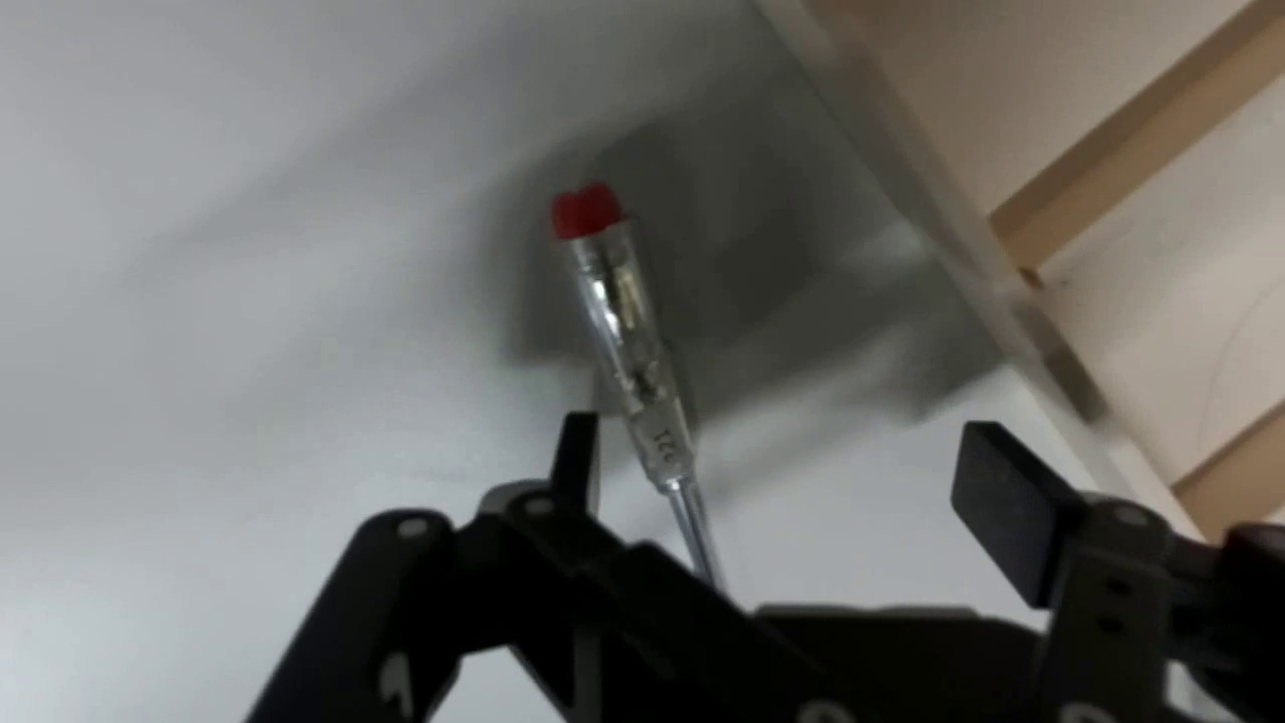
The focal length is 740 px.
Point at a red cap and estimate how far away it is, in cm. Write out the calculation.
Location: (586, 211)
Endpoints: (553, 223), (617, 199)
Span in the image = √((617 − 553)² + (223 − 199)²) = 68 px
Physical span ≈ 1.5 cm
Depth = focal length × physical span ÷ span in the image = 740 × 1.5 ÷ 68 = 16.3 cm
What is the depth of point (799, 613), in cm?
9.9
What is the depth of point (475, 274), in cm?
16.8
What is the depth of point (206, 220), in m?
0.158
